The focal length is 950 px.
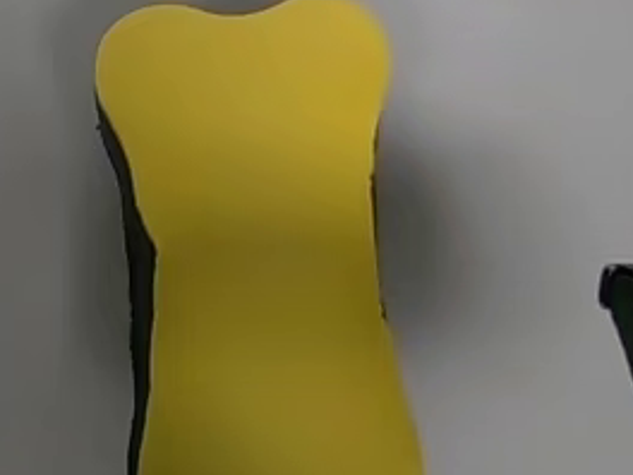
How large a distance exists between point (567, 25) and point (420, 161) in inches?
1.16

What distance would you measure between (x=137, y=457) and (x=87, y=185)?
41 millimetres

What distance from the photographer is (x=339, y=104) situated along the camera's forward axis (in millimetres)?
121

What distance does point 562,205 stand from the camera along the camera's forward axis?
0.465ft

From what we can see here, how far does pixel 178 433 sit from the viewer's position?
0.361ft

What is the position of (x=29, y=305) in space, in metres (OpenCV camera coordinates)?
(-0.040, 0.010, 0.130)

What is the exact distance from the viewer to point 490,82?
5.50 inches

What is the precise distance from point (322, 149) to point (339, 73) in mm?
10

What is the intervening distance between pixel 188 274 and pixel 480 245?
0.047 meters

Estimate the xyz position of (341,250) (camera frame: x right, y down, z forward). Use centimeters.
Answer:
(0.3, 0.2, 11.8)

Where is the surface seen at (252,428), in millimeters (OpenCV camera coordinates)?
(-8, 22, 112)

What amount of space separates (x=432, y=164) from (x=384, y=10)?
0.023 metres

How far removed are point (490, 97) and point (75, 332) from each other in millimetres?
68

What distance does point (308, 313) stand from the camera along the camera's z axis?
0.116 meters

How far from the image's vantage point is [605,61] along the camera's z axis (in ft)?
0.471

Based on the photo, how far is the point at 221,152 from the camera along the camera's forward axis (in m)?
0.116

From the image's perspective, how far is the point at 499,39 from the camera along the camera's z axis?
0.140 m

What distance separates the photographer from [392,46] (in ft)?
0.449
